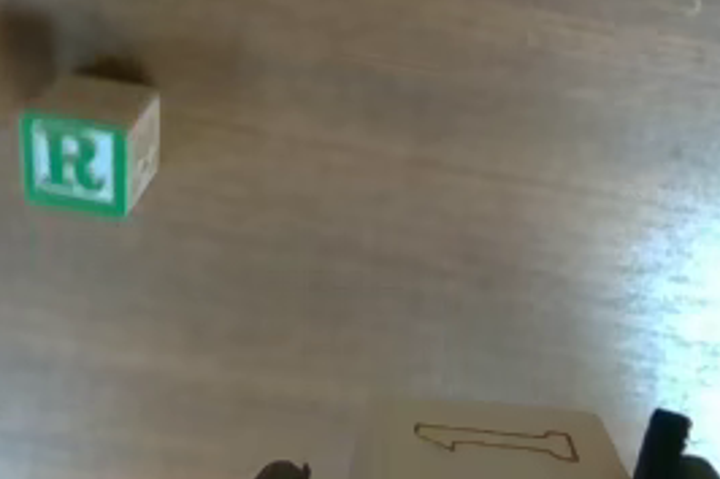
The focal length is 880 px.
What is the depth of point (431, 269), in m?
0.302
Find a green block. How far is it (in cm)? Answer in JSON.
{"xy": [71, 150], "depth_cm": 24.9}
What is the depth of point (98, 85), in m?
0.268
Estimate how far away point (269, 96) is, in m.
0.272
